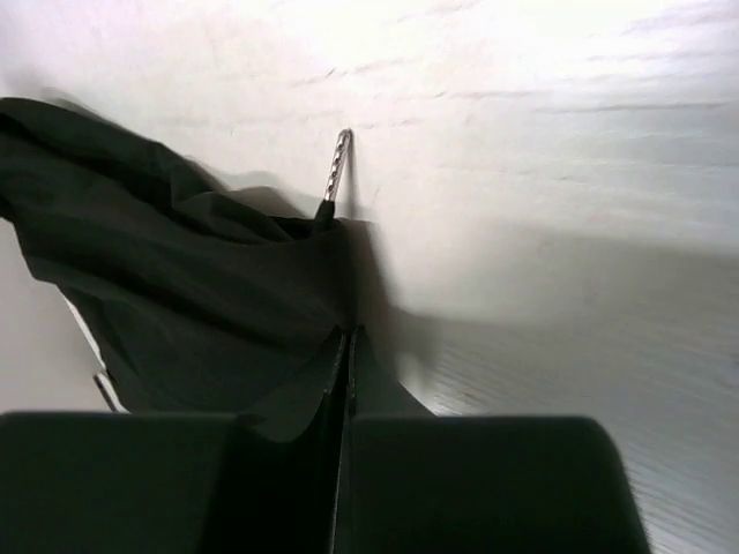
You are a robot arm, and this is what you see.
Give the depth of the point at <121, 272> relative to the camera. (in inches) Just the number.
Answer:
10
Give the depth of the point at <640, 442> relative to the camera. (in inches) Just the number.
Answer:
4
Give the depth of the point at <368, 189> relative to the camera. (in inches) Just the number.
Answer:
5
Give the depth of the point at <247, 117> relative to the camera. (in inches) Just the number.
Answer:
6
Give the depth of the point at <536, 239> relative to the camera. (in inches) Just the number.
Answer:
4
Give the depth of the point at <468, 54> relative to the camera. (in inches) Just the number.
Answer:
3
